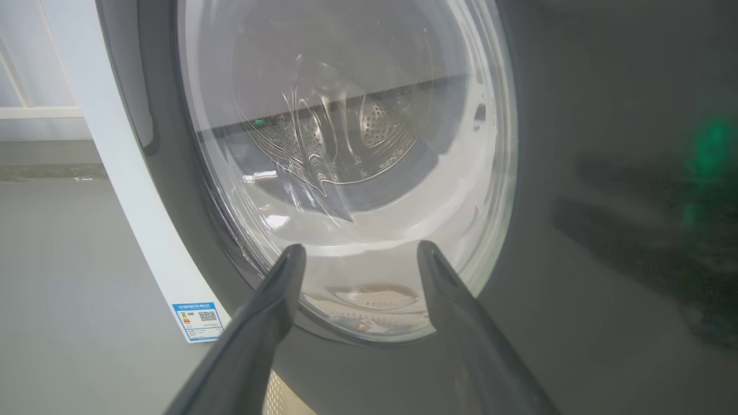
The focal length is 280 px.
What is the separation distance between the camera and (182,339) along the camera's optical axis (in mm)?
528

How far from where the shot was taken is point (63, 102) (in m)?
0.925

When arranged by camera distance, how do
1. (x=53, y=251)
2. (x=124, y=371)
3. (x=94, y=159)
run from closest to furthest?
1. (x=124, y=371)
2. (x=53, y=251)
3. (x=94, y=159)

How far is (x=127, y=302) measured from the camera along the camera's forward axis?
23.03 inches

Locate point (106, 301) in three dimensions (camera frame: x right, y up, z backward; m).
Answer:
(-0.555, -0.215, -0.581)

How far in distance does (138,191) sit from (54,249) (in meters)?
0.650

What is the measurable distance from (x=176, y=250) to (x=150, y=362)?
0.862ft

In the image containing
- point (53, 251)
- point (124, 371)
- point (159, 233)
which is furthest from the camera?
point (53, 251)

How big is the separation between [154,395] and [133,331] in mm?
150

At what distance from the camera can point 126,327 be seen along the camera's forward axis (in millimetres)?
539

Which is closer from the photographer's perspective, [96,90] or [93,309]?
[96,90]

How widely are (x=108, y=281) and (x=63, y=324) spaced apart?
4.62 inches

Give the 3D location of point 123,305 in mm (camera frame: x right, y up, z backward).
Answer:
(-514, -221, -579)

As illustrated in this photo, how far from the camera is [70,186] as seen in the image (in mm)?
951

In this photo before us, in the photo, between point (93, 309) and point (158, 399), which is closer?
point (158, 399)

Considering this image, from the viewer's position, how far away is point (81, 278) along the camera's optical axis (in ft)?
2.058

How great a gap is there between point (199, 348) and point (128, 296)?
0.762ft

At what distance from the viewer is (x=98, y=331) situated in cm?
52.5

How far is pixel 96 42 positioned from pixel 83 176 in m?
1.067

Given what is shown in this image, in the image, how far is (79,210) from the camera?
84.3cm

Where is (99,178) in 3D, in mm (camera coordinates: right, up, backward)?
(-982, 82, -1005)

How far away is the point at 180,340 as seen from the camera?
527 millimetres
